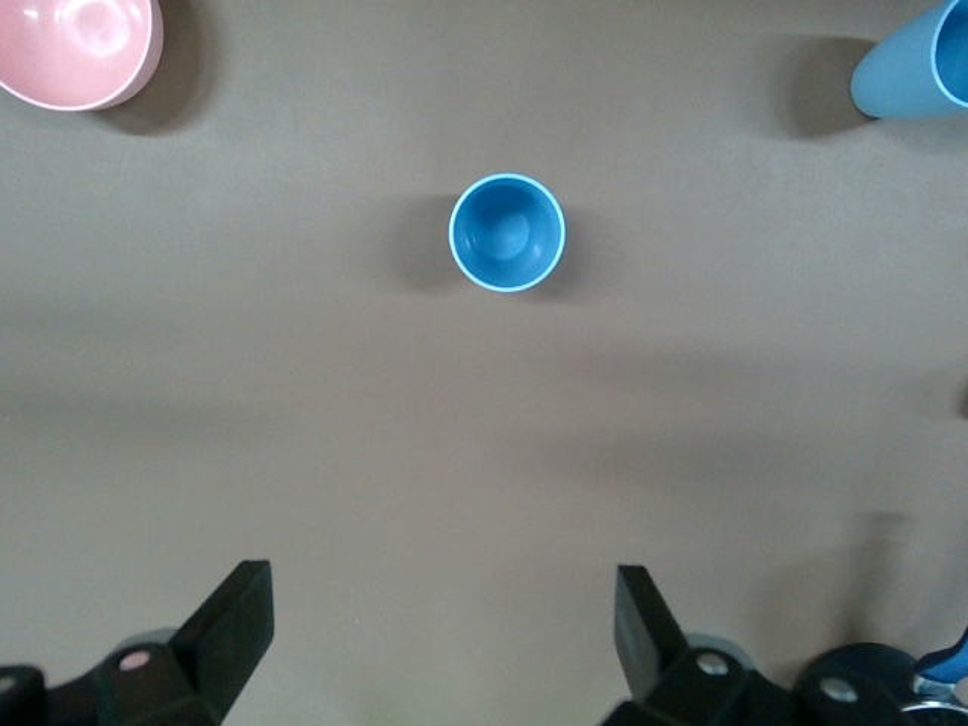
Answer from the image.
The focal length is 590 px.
**Is the gripper to the left of the sky-blue cup at [505, 220] in the image? Reply YES or NO.**
YES

**Report the distance the sky-blue cup at [505, 220] lies ahead of the fingertips along the gripper's heading. Reply in plain English.**
348 millimeters.

**Point the gripper at the sky-blue cup at [505, 220]: going by the camera picture, up or down? Reply in plain English.**
Head up to aim at the sky-blue cup at [505, 220].

